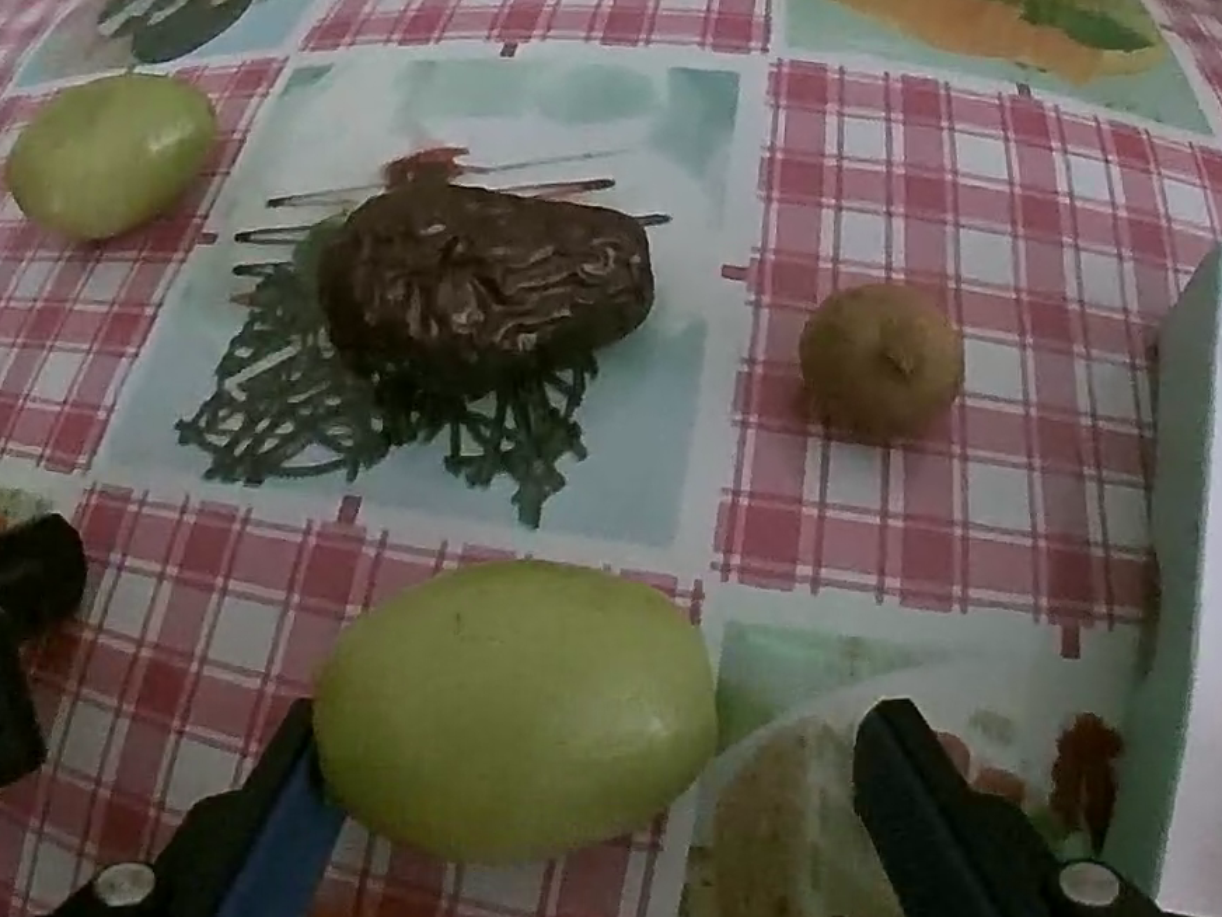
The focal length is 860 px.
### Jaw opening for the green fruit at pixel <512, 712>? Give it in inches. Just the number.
1.9

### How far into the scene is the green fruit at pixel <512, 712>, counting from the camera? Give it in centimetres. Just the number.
9.5

